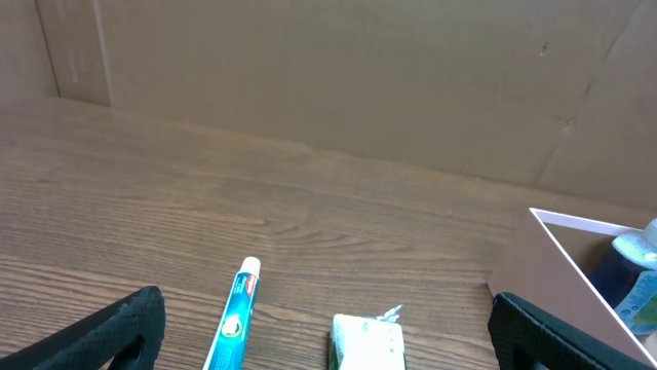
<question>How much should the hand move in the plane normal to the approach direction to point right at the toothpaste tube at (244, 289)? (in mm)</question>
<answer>Left 71mm, down 131mm.</answer>
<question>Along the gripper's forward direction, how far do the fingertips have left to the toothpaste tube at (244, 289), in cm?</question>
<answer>14.4cm.</answer>
